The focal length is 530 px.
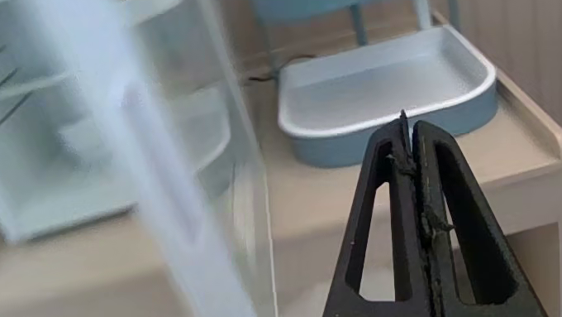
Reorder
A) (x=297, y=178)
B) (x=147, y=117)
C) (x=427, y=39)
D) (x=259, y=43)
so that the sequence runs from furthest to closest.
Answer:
(x=259, y=43), (x=427, y=39), (x=297, y=178), (x=147, y=117)

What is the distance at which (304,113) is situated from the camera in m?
0.908

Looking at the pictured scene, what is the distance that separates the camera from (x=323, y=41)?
1.137 metres

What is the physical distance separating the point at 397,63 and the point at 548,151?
1.346 feet

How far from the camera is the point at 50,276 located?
75.8 cm

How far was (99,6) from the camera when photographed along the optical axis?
12.52 inches

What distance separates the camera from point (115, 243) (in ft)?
2.549

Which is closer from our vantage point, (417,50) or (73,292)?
(73,292)

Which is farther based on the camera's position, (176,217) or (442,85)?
(442,85)

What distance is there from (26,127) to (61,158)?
2.78 inches

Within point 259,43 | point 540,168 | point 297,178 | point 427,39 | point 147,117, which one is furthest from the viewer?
point 259,43

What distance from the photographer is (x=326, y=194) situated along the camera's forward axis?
729 millimetres

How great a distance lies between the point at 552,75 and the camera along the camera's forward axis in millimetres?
1309

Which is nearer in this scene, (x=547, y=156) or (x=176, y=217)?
(x=176, y=217)

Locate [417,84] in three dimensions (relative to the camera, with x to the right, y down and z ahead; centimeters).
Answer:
(23.7, -12.8, 90.9)

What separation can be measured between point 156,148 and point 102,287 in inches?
16.70

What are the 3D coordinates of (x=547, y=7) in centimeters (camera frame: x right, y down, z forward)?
(63.9, -36.5, 121.5)

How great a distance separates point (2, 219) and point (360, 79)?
0.611 m

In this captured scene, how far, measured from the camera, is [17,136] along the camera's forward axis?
883mm

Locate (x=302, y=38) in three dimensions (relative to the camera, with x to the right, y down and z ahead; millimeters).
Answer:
(50, -258, 1163)

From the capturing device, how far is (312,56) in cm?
114.0

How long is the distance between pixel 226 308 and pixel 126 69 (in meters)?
0.196

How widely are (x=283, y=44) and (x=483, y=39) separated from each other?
1.639 ft
